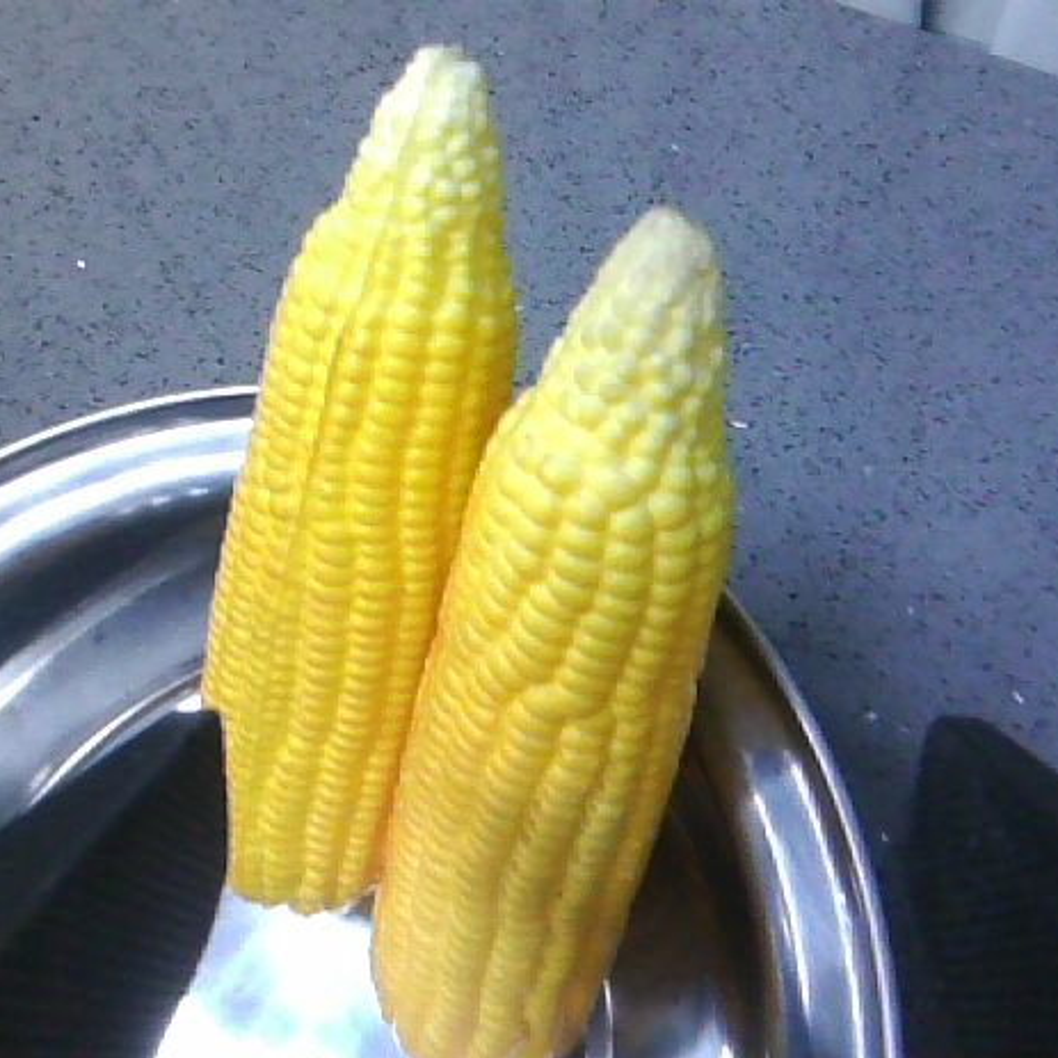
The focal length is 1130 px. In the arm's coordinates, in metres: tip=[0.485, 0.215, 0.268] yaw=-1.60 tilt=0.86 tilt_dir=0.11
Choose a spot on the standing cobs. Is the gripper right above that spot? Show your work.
Standing cobs: pixel (558, 686)
Spot straight below the gripper: (674, 958)
Offset right in the image ≈ -0.010 m
Offset up in the image ≈ 0.028 m
Image right, in the arm's axes = (cos(yaw), sin(yaw)) = (cos(-1.60), sin(-1.60)) = (-0.029, -1.000)
Image up, in the arm's axes = (-sin(yaw), cos(yaw)) = (1.000, -0.029)
Move = offset right * image right + offset up * image up = -0.010 * (-0.029, -1.000) + 0.028 * (1.000, -0.029) = (0.028, 0.009) m
Goal = tip + move = (0.485, 0.215) + (0.028, 0.009) = (0.513, 0.224) m
Length of the move = sqrt(0.028^2 + 0.009^2) = 0.029 m
Lined up (within 0.02 m)? 0.029 >= 0.02, so no
